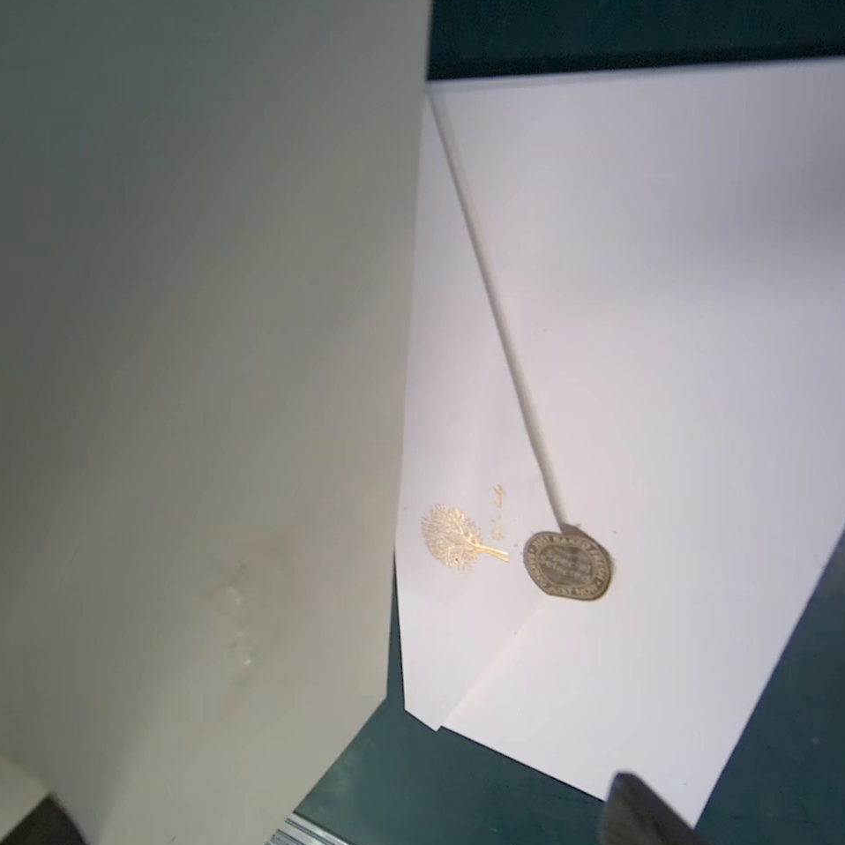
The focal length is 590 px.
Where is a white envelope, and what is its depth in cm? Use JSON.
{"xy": [771, 355], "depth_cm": 11.8}
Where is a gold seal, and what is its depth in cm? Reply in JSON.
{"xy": [568, 564], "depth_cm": 17.1}
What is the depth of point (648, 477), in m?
0.145
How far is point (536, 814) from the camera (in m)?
0.255
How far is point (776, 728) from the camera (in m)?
0.167
